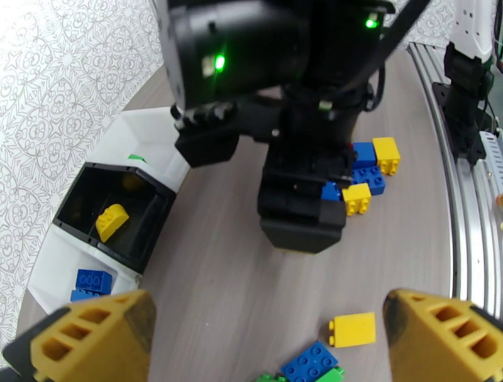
Q1. Should someone push the yellow lego at pixel x=353, y=329 leftward, as the camera sees it, to bring it within the gripper's reach?
[a] yes [b] no
A1. a

Q2. If the green lego at pixel x=336, y=374 were moved to exactly where the yellow brick at pixel x=357, y=196 is, would it look bigger in the photo?
[a] no [b] yes
A2. a

Q3. If this photo were converted to a disparity image with closer points shown lighter, which would be darker, the green lego at pixel x=336, y=374 or the yellow brick at pixel x=357, y=196?
[a] the green lego [b] the yellow brick
A3. b

Q4. Using screen coordinates where y increases downward, is the dy needed to move a cursor from the yellow brick at pixel x=357, y=196 to the yellow lego at pixel x=353, y=329 negative or positive?
[a] positive [b] negative
A4. a

